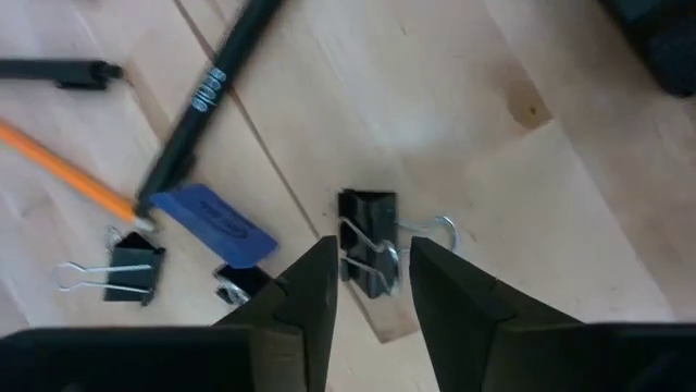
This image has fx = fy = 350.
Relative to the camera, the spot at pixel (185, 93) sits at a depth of 14.2 centimeters.
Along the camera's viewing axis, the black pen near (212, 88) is 13.0 centimeters out.
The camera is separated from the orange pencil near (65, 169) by 17.6 centimeters.
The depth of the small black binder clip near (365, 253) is 11.9 centimeters.
